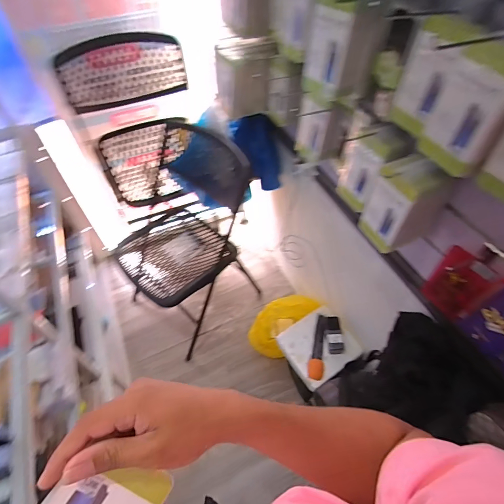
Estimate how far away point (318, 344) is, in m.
1.18
